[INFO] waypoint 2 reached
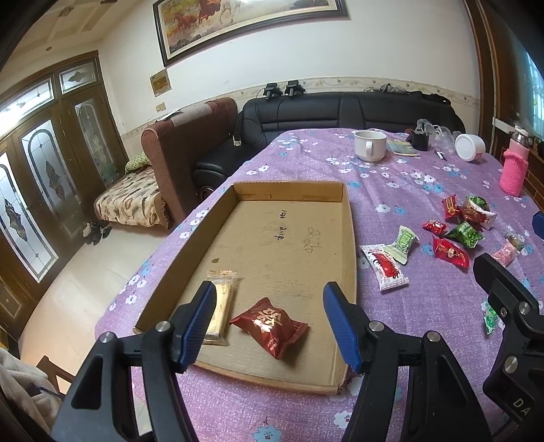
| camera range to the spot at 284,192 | 14.3 in |
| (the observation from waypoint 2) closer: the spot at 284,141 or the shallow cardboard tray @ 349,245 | the shallow cardboard tray @ 349,245 |
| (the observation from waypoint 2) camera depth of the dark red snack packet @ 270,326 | 6.5 in |
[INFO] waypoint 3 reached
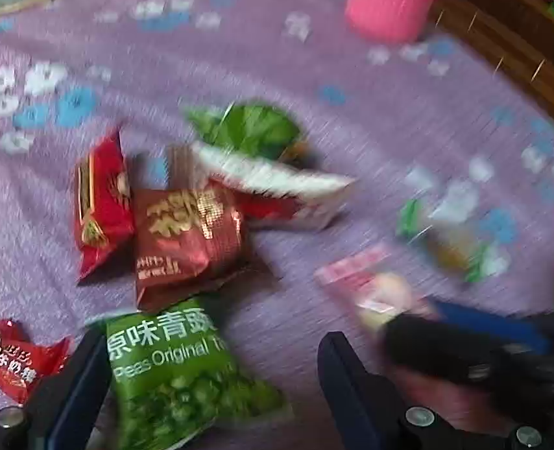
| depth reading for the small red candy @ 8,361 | 3.9 in |
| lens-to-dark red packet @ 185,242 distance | 5.0 in |
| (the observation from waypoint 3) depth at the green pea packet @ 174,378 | 3.9 in |
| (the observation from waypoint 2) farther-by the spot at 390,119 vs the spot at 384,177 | 30.9 in |
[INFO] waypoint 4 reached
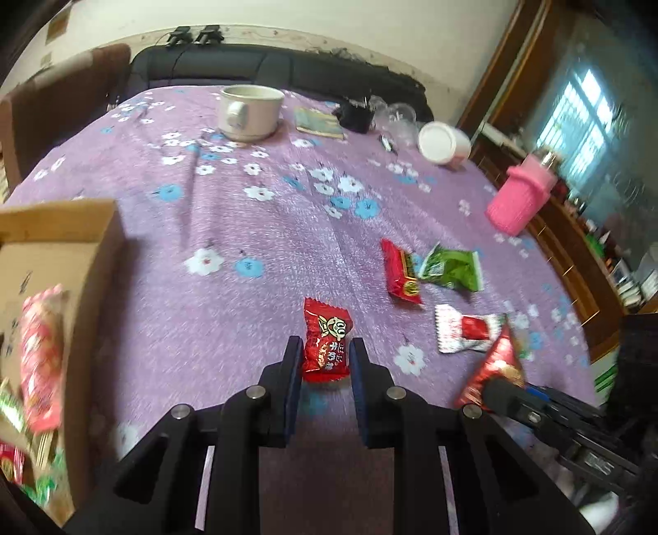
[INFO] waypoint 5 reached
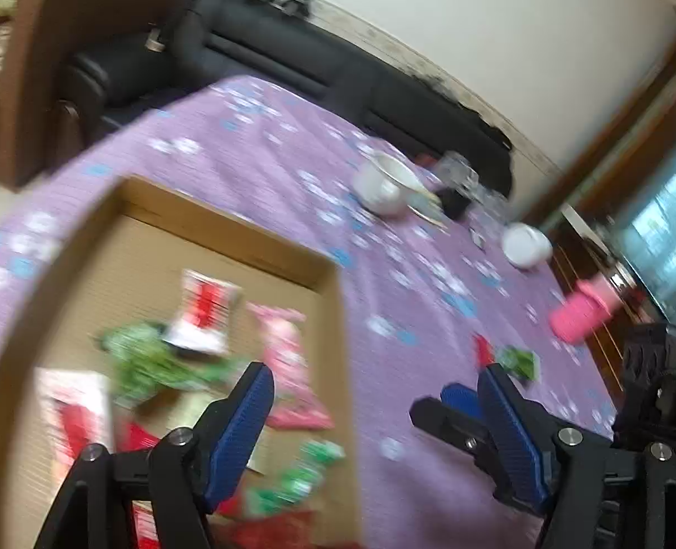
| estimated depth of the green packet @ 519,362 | 14.8 in |
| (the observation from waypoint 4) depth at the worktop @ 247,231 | 7.4 in |
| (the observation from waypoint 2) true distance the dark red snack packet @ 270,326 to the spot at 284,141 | 23.7 in |
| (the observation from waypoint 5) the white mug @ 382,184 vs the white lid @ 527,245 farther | the white lid |
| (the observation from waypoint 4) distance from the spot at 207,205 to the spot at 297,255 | 3.5 in |
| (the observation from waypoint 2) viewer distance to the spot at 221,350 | 7.1 in |
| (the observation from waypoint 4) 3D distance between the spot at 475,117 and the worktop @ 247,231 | 65.8 in |
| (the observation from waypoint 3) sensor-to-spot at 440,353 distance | 4.5 in |
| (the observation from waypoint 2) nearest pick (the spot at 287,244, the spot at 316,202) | the spot at 287,244 |
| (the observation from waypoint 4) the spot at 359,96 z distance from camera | 43.6 in |
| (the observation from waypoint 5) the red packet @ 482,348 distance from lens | 15.0 in |
